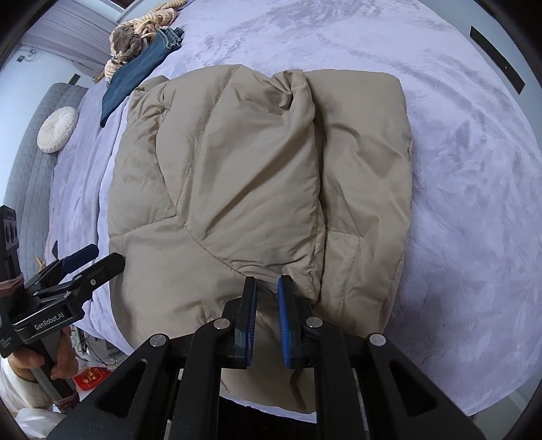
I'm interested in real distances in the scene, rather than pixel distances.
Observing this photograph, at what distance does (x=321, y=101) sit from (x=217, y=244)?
0.124 m

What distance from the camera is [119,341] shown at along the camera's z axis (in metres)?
0.289

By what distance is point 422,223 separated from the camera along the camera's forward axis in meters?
0.138

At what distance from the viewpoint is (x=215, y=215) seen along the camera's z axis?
12.9 centimetres

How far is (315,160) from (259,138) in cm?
3.8

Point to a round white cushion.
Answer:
[57,128]

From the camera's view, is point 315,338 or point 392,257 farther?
point 392,257

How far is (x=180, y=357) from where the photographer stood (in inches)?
2.43

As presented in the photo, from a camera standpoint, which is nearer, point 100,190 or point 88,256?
point 88,256

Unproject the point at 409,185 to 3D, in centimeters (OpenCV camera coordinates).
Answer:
(8.1, -2.5, 9.3)

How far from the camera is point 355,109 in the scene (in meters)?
0.108

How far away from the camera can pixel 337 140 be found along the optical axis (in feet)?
0.389

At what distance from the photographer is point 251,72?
5.06 inches

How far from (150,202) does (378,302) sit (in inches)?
7.11

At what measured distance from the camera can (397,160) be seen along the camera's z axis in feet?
0.315

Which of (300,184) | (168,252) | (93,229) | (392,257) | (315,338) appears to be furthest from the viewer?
(93,229)

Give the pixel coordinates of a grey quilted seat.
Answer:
[30,169]

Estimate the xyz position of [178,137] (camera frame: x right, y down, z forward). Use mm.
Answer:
(-69, -74, 143)

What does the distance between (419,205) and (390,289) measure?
0.311 ft
